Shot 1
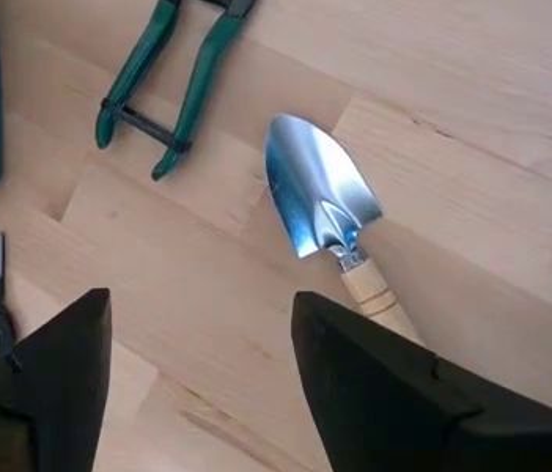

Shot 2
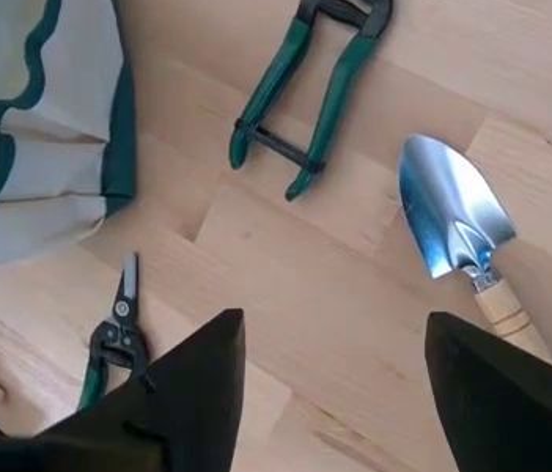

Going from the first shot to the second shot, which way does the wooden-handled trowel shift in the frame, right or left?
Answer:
right
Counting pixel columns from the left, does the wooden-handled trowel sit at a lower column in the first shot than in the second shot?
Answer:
yes
